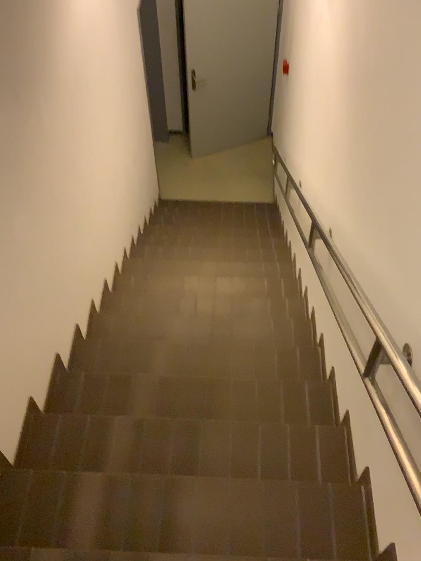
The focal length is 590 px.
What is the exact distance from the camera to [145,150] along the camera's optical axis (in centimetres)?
473

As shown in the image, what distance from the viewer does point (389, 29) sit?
67.9 inches

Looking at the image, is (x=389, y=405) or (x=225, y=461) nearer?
(x=389, y=405)

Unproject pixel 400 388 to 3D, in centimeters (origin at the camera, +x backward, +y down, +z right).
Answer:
(-157, 29, 51)

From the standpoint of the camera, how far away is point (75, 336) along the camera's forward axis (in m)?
2.83

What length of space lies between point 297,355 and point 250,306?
0.62 metres

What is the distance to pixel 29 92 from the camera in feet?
6.89

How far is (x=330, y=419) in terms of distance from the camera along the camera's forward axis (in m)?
2.33

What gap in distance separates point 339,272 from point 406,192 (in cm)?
87

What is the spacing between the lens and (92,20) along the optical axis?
9.90 feet

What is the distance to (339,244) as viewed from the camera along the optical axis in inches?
97.2

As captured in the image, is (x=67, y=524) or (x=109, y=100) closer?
(x=67, y=524)

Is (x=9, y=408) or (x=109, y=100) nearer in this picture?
(x=9, y=408)

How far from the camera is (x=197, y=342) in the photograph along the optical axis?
2941 mm

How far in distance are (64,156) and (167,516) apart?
1559 millimetres

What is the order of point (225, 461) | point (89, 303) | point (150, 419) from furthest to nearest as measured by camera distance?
point (89, 303) → point (150, 419) → point (225, 461)

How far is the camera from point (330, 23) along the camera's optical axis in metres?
2.85

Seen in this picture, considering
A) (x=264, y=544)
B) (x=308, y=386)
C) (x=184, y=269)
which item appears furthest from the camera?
(x=184, y=269)

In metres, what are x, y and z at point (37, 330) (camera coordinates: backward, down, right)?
(-2.24, 0.19, -0.66)

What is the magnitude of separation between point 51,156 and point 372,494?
1721 millimetres

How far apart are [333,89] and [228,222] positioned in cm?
233

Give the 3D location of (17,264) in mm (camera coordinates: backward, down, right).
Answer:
(-2035, -55, -662)

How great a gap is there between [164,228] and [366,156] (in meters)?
2.98
